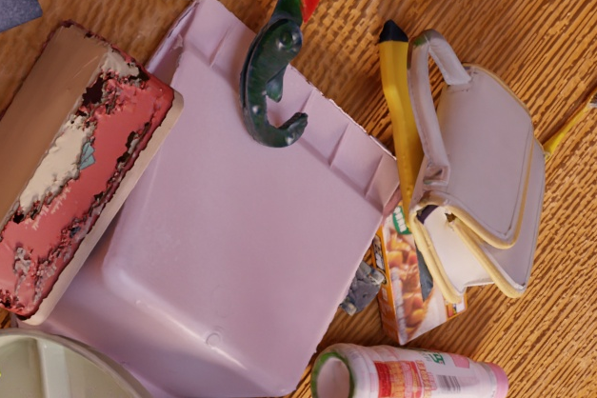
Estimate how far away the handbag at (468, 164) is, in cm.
63.9
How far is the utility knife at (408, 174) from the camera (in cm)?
64.3
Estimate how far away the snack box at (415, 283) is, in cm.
73.1
